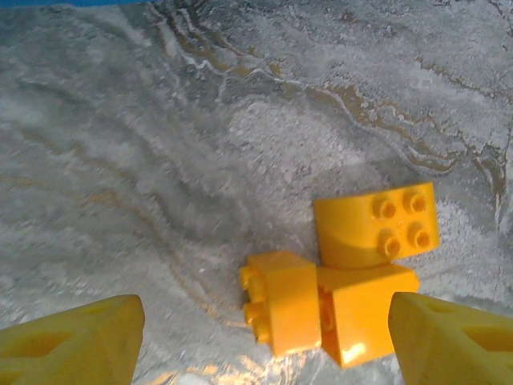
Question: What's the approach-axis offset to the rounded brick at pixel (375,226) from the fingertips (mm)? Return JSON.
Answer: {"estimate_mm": 49}

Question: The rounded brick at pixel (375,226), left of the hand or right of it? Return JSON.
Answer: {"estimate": "right"}

